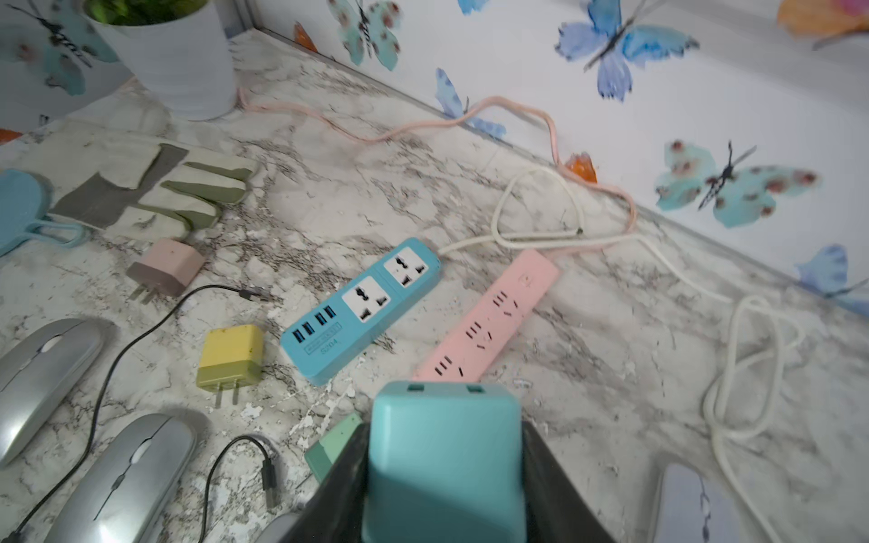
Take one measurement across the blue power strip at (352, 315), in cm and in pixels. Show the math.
Physical span ≈ 15.8 cm
Opposite edges: (296, 365), (429, 249)
Apparent span = √((429 − 296)² + (365 − 249)²) = 176 px
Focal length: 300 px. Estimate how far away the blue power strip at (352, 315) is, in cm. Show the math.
Depth = focal length × physical span / apparent span = 300 × 15.8 / 176 = 26.9 cm
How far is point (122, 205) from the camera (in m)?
0.336
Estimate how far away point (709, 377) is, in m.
0.314
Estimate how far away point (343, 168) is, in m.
0.410
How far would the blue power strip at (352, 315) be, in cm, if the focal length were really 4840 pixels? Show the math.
Depth = focal length × physical span / apparent span = 4840 × 15.8 / 176 = 434.5 cm
